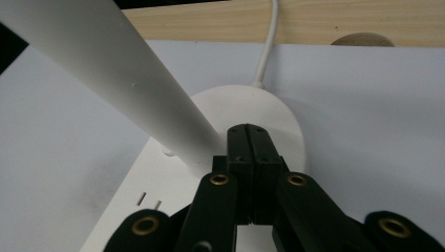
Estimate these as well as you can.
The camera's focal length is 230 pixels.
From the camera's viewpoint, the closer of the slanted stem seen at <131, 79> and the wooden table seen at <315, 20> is the slanted stem.
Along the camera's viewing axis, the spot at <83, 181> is twenty centimetres out.
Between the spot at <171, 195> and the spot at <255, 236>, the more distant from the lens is the spot at <171, 195>.
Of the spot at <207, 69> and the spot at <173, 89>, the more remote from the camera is the spot at <207, 69>.
